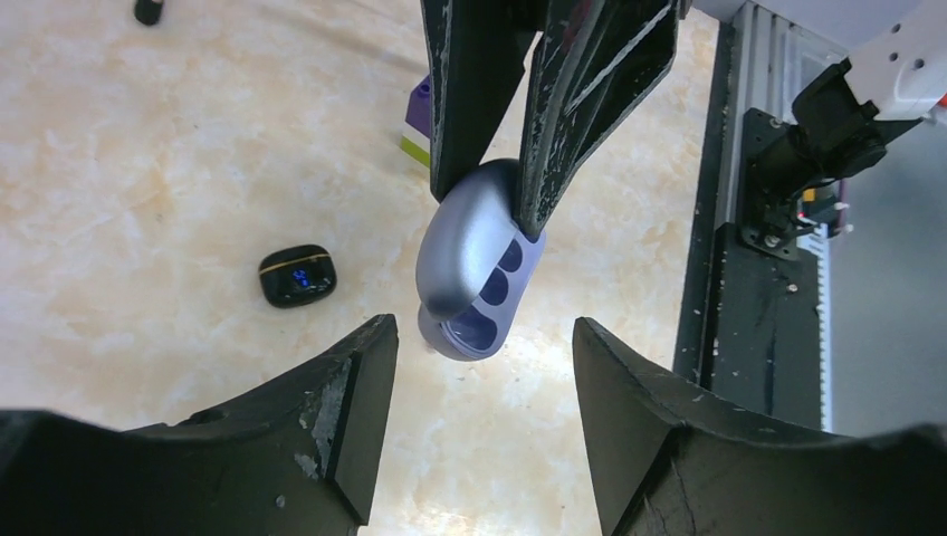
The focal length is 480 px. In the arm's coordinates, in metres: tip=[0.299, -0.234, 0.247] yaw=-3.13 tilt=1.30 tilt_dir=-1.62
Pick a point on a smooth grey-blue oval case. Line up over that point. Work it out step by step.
Smooth grey-blue oval case: at (478, 257)
Where the gripper would land: (481, 330)
Error right in the picture ≈ -0.006 m
Error up in the picture ≈ 0.016 m
Picture right, in the arm's axes = (cos(yaw), sin(yaw)) = (cos(-3.13), sin(-3.13)) = (-1.000, -0.012)
Picture up, in the arm's axes = (-sin(yaw), cos(yaw)) = (0.012, -1.000)
Move = error right × picture right + error up × picture up = -0.006 × (-1.000, -0.012) + 0.016 × (0.012, -1.000) = (0.006, -0.016) m
Target = tip + move = (0.299, -0.234) + (0.006, -0.016) = (0.305, -0.250) m
Distance to move = √(0.006² + (-0.016)²) = 0.017 m
Lined up to begin with (within 0.02 m)? 0.017 < 0.02, so yes
